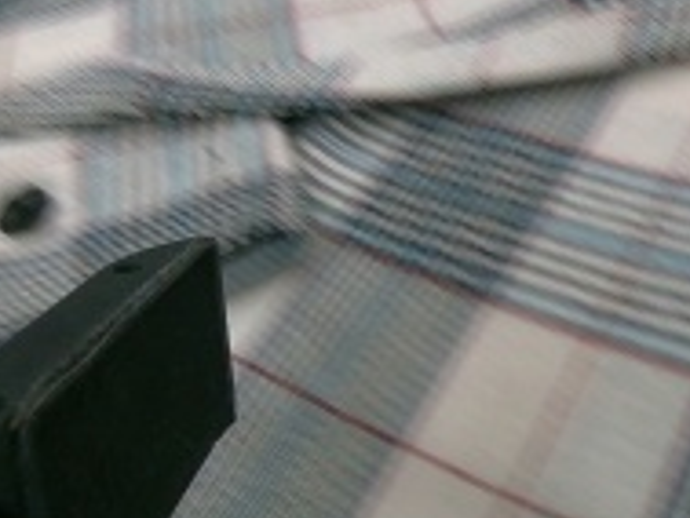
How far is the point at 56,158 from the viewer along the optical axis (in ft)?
0.572

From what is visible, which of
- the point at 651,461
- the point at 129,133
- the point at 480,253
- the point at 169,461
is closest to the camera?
the point at 169,461

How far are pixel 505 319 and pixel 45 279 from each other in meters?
0.086

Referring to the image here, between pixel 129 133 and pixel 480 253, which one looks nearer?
pixel 480 253

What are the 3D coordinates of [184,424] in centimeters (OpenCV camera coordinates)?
(-1.6, 1.7, 8.8)

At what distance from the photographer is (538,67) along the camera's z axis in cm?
16.3

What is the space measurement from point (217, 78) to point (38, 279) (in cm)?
5.4

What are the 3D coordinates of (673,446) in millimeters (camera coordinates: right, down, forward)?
(48, 28, 111)

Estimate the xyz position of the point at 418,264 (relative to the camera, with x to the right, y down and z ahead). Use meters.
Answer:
(0.014, 0.001, 0.144)

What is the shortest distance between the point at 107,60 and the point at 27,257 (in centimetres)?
5.3

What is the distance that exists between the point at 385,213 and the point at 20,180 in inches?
3.03

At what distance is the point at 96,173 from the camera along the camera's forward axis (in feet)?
0.548

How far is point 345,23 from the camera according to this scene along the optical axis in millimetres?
189

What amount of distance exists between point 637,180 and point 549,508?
62mm

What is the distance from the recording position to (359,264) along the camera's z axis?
0.487 feet

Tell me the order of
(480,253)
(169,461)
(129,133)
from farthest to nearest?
(129,133)
(480,253)
(169,461)

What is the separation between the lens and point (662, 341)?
0.394ft

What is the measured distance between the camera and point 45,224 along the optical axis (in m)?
0.167

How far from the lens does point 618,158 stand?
143 millimetres

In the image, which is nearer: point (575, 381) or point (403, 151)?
point (575, 381)

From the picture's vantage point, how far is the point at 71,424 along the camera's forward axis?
0.070 metres

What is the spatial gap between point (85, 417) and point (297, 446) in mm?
63

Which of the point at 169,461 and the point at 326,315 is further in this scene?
the point at 326,315
